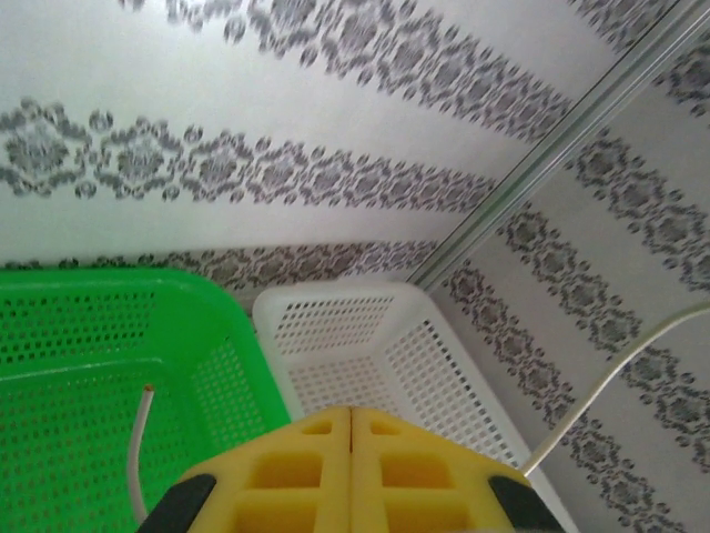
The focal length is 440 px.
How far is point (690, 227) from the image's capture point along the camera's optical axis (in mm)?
514

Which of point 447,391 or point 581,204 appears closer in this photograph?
point 447,391

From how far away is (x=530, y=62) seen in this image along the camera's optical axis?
444mm

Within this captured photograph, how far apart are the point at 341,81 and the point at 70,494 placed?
0.371 metres

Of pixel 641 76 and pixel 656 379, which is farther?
pixel 656 379

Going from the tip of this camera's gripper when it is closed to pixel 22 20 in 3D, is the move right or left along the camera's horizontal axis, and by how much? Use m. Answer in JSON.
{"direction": "left", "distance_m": 0.154}

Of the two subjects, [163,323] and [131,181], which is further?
[163,323]

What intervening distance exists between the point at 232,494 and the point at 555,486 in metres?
0.735

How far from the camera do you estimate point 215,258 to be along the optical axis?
434 mm

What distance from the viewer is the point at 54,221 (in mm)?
301

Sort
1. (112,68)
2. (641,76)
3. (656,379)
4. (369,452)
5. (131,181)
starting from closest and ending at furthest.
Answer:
(369,452) < (112,68) < (131,181) < (641,76) < (656,379)

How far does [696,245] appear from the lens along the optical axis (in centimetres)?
51.2

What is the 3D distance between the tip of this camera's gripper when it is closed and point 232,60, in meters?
0.258

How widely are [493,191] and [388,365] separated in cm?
30.1

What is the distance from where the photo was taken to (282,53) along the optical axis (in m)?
0.290

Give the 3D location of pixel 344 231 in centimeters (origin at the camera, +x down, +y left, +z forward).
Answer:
(-4.6, 0.4, 52.6)

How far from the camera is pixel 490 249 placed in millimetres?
691

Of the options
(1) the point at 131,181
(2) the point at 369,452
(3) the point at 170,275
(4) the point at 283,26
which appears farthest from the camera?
(3) the point at 170,275

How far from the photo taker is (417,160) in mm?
484

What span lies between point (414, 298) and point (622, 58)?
0.382 m

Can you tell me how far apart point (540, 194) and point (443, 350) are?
0.909 ft

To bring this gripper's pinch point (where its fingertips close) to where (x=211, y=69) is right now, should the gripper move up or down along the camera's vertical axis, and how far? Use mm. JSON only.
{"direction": "up", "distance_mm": 161}

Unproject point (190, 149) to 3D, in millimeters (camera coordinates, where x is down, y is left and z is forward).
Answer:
(-87, 114, 314)

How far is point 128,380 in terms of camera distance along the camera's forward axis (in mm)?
394

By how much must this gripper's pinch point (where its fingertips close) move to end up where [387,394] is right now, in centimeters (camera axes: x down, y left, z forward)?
(12.5, -5.0, 46.3)

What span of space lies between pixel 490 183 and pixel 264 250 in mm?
349

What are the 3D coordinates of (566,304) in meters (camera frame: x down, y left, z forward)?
(0.049, -0.312, 0.619)
